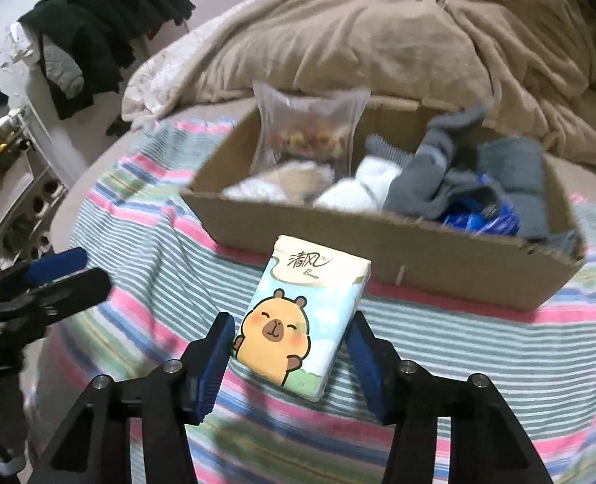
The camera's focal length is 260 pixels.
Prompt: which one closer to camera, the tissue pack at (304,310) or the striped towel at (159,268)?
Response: The tissue pack is closer to the camera.

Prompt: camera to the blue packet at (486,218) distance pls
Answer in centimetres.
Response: Somewhere near 12.2 centimetres.

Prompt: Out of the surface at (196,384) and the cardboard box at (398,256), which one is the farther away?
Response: The cardboard box at (398,256) is farther.

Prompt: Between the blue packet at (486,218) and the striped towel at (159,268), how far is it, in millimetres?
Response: ~228 millimetres

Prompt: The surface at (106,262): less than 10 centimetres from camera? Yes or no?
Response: no

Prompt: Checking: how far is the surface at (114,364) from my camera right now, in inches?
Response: It's roughly 5.3 inches from the lens.

